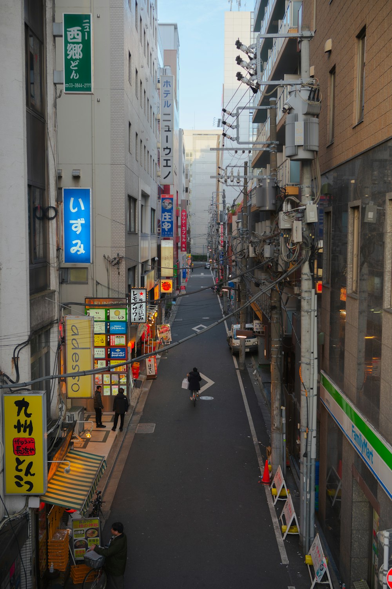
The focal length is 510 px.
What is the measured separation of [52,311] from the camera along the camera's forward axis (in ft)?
39.6

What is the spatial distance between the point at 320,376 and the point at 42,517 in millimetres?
7516

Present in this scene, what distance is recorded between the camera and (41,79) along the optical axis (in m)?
11.6

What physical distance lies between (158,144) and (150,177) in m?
10.5

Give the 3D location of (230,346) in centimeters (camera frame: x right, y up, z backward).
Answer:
(236, -352, -3503)

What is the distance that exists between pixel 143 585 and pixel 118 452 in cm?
735

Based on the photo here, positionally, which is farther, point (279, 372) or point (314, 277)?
point (279, 372)

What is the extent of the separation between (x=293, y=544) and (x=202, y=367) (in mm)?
18710

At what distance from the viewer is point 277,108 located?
25.4 metres

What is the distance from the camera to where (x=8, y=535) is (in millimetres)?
8805

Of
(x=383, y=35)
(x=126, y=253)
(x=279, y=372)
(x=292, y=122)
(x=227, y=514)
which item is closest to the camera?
(x=383, y=35)

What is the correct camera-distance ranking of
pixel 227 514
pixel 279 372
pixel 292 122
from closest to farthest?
pixel 292 122 < pixel 227 514 < pixel 279 372

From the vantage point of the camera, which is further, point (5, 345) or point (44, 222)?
point (44, 222)

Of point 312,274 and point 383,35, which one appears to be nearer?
point 383,35

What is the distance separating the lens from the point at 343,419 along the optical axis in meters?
10.8

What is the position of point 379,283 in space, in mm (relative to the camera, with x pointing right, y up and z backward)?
(3076, 184, -8625)

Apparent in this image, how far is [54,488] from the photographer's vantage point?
33.1 ft

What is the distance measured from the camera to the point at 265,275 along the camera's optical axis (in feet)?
105

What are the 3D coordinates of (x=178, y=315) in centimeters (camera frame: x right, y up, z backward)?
(-178, -211, -5241)

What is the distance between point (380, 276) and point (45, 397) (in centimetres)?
623

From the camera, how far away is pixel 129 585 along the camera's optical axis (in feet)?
34.1

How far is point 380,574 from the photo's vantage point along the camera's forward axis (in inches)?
239

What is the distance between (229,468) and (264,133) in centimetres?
2079
